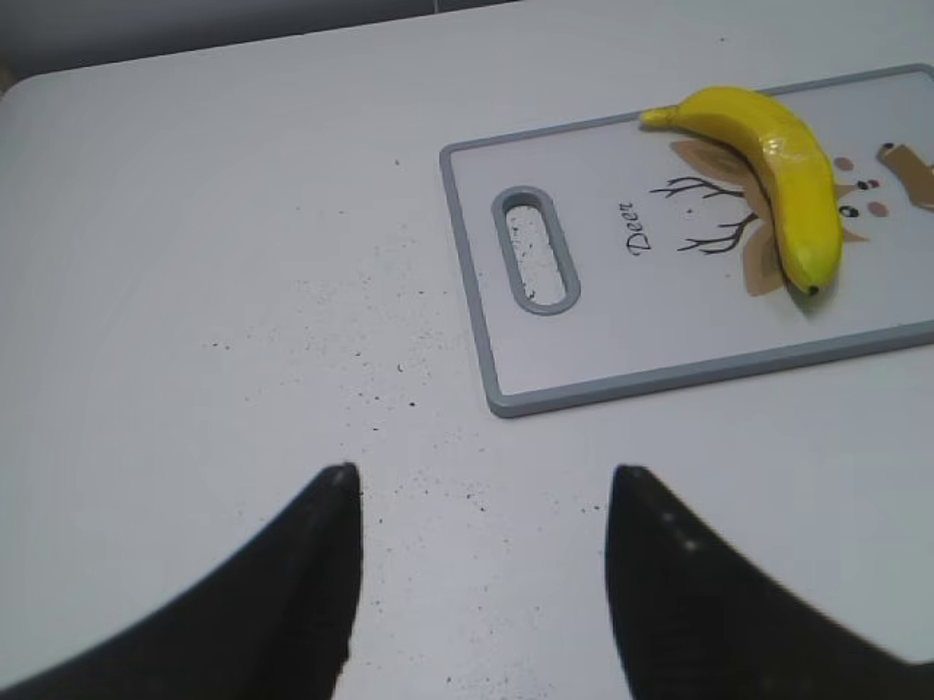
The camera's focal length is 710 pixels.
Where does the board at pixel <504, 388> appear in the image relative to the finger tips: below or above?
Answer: above
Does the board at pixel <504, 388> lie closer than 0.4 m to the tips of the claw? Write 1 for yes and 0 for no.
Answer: 1
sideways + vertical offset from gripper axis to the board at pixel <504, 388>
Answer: right by 0.014 m, then down by 0.088 m
